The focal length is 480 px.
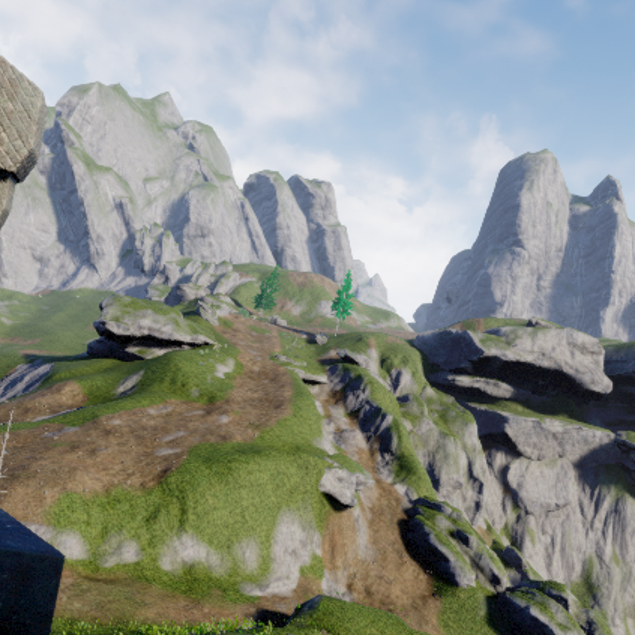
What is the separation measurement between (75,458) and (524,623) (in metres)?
31.8

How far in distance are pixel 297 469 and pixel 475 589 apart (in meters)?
15.6

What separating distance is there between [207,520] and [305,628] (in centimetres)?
1043

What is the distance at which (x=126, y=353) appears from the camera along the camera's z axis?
55.4 metres

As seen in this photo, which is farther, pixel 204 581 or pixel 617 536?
pixel 617 536

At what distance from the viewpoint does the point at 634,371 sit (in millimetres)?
69492

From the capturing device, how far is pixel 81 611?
19.9m

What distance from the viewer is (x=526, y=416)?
65.6 meters

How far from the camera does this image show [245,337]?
67005 millimetres

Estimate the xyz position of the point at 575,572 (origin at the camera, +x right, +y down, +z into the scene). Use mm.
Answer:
(33397, 33283, 59474)

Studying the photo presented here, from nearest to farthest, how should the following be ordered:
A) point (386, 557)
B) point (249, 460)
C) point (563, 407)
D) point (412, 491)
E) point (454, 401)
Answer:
point (249, 460) → point (386, 557) → point (412, 491) → point (454, 401) → point (563, 407)

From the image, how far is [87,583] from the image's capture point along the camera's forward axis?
871 inches

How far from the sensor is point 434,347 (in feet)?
247

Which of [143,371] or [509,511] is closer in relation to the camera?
[143,371]

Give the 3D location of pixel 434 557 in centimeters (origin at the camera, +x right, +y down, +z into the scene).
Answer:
(892, 1847, 3487)

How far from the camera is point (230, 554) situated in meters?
28.0

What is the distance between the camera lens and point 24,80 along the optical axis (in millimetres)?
10424

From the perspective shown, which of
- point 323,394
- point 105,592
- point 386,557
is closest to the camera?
point 105,592

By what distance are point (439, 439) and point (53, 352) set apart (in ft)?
185

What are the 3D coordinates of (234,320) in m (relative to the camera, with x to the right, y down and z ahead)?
(-12.51, 0.93, 72.15)

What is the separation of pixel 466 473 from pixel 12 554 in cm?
5950

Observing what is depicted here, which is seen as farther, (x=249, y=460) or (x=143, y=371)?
(x=143, y=371)

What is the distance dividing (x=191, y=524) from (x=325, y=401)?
99.2ft
